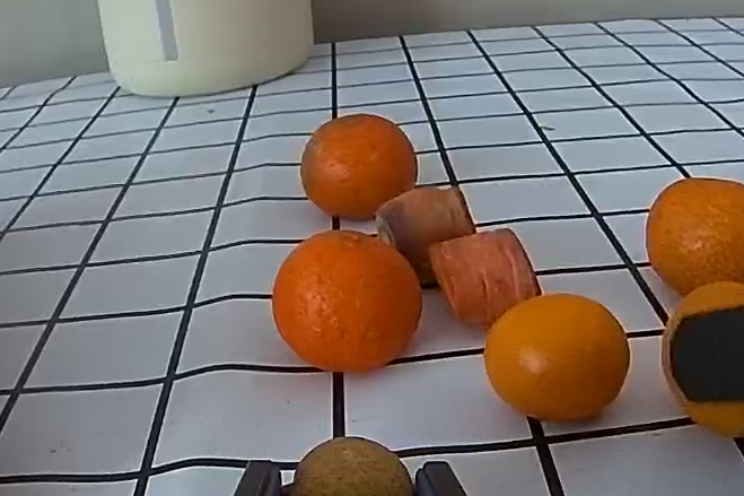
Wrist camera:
Query: How far does the camera sit from the small brownish-yellow round fruit @ (352, 490)?
A) 14.0 cm
B) 45.8 cm
C) 25.3 cm
Result: A)
Query: Quick check: width of the orange-brown fruit @ (347, 292)?
A) 3.9 cm
B) 2.2 cm
Result: A)
Query: How far is the orange-brown fruit @ (347, 292) from me, looking through this camera?
A) 40.5 cm
B) 21.2 cm
Result: B)
